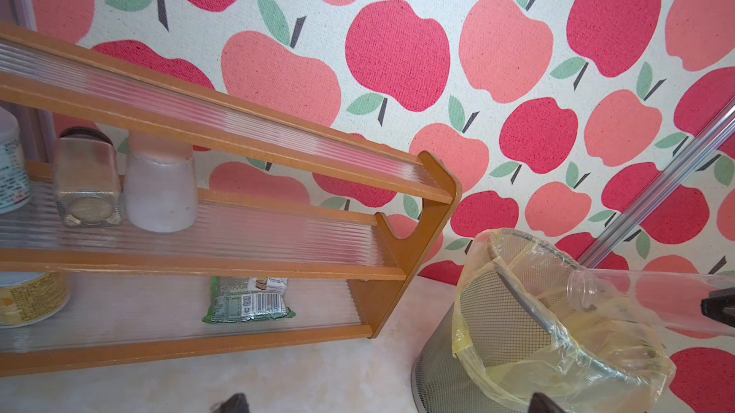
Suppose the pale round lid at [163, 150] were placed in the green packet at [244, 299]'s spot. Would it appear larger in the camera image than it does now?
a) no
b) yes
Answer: a) no
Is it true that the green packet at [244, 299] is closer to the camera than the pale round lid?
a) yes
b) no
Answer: b) no
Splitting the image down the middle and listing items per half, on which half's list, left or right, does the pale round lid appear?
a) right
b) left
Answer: b) left
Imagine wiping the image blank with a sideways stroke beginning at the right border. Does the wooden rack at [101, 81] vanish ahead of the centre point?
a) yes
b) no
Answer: b) no
